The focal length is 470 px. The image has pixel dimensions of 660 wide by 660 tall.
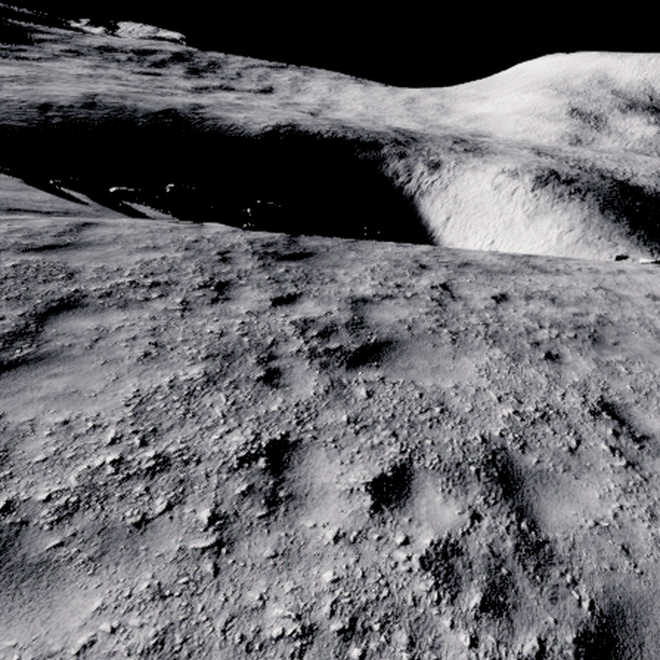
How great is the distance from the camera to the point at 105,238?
363 inches

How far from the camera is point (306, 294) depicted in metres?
7.81

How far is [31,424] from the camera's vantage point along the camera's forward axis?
169 inches

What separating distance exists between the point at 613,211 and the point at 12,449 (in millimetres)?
86528

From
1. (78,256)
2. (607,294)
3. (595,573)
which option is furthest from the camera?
(607,294)

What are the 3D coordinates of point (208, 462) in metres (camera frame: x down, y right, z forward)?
(1.16, -1.03, 4.05)

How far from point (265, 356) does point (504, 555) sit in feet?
11.5

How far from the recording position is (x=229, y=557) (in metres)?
3.21

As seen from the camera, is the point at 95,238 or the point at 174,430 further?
the point at 95,238

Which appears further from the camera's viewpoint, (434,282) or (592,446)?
(434,282)

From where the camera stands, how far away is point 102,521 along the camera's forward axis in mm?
3404

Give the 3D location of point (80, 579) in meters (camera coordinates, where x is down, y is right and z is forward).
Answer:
(1.60, -1.58, 2.98)

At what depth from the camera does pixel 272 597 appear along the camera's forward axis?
9.72ft

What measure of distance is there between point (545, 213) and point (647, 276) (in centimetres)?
6890

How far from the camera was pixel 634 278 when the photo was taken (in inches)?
467

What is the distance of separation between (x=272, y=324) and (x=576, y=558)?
15.2 ft

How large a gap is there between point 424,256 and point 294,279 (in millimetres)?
4053

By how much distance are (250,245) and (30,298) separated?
4.27 m

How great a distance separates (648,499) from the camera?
412 cm

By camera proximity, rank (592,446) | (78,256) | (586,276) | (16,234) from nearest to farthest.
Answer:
(592,446) < (78,256) < (16,234) < (586,276)

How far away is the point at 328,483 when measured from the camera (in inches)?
156

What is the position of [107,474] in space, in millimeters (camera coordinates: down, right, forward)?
(1174, -1772, 3826)

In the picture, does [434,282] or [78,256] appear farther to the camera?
[434,282]
